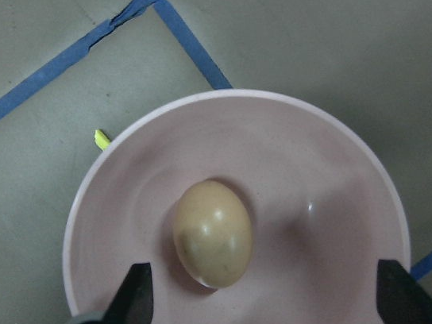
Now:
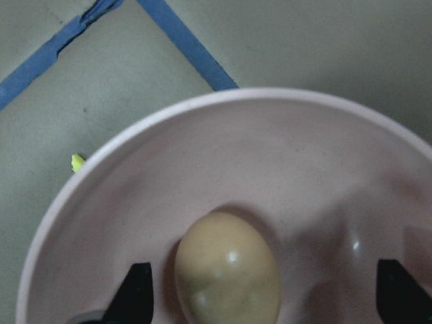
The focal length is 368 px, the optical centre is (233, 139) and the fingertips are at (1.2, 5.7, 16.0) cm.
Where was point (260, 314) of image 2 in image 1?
[235, 256]
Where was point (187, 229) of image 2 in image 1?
[184, 192]
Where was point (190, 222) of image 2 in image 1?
[186, 188]
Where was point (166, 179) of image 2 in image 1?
[171, 153]
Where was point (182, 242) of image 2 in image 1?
[180, 202]
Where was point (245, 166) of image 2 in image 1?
[232, 148]
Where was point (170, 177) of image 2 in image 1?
[174, 152]
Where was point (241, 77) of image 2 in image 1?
[234, 78]
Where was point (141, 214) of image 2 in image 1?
[150, 179]
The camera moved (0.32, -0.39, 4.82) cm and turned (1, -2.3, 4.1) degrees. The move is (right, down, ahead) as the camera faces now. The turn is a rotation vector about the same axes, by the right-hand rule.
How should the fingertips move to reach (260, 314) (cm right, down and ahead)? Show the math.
In image 1: (235, 256)
Lens distortion: small
Corrected for the turn = (235, 256) rotated by (-1, 2.3, -4.1) degrees = (258, 262)
Shift in y = 262 - 314 = -52 px
Pixels from centre = 262 - 139 = 123 px
Depth = (focal length · move down - pixels from centre · move ahead) / shift = (368 · (-0.39) - 123 · 4.82) / (-52) = (-143.52 - 592.86) / (-52) = -736.38 / (-52) = 14.2 cm
Right of the camera = (x - centre x) · depth / focal length = (260 - 233) · 14.2 / 368 = 1.0 cm
Down from the camera = (y - centre y) · depth / focal length = (314 - 139) · 14.2 / 368 = 6.8 cm
Offset = (right, down, depth) - fingertips = (1.0, 6.8, 14.2) - (1.2, 5.7, 16.0) = (-0.2, 1.1, -1.8) cm
If I closed now, would that point be between the fingertips? yes
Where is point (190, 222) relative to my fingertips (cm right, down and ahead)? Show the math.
In image 1: (186, 188)
Lens distortion: small
Corrected for the turn = (186, 188) rotated by (-1, 2.3, -4.1) degrees = (205, 197)
Shift in y = 197 - 222 = -25 px
Pixels from centre = 197 - 139 = 58 px
Depth = (focal length · move down - pixels from centre · move ahead) / shift = (368 · (-0.39) - 58 · 4.82) / (-25) = (-143.52 - 279.56) / (-25) = -423.08 / (-25) = 16.9 cm
Right of the camera = (x - centre x) · depth / focal length = (190 - 233) · 16.9 / 368 = -2.0 cm
Down from the camera = (y - centre y) · depth / focal length = (222 - 139) · 16.9 / 368 = 3.8 cm
Offset = (right, down, depth) - fingertips = (-2.0, 3.8, 16.9) - (1.2, 5.7, 16.0) = (-3.2, -1.9, 0.9) cm
If I closed now, would that point be between the fingertips? no
